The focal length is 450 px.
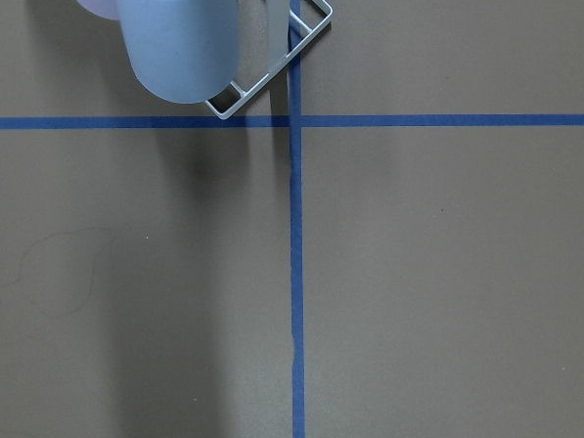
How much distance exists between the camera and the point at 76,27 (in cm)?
38.0

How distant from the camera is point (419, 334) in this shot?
383 millimetres

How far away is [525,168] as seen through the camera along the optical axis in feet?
1.283

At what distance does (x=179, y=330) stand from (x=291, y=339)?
93 millimetres

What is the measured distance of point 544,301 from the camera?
0.388m

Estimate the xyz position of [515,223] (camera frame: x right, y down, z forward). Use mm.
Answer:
(192, 4, 389)

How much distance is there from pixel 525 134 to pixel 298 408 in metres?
0.305

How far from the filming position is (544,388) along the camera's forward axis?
38.6 cm

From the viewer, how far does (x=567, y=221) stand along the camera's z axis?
1.283 ft

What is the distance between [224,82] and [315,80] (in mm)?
103

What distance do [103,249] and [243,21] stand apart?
227 mm

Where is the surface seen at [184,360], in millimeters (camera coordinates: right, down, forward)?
(-89, 117, 375)

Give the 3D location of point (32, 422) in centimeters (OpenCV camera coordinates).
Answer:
(-21.2, 16.7, 36.8)

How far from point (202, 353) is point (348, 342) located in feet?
0.402

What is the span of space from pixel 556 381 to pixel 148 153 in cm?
39.8

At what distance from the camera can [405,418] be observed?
0.381 metres

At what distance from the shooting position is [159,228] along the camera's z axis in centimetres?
37.7

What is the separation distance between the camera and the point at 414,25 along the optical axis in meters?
0.391
